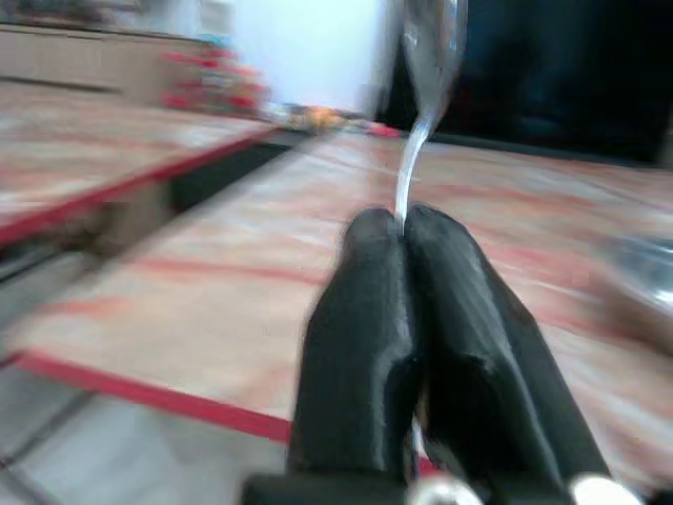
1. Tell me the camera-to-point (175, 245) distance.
It's roughly 35.8 cm from the lens.
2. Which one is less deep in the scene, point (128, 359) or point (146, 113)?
Should be point (128, 359).
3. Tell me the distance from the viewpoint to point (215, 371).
Approximately 22.0 cm.
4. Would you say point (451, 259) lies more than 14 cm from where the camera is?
no
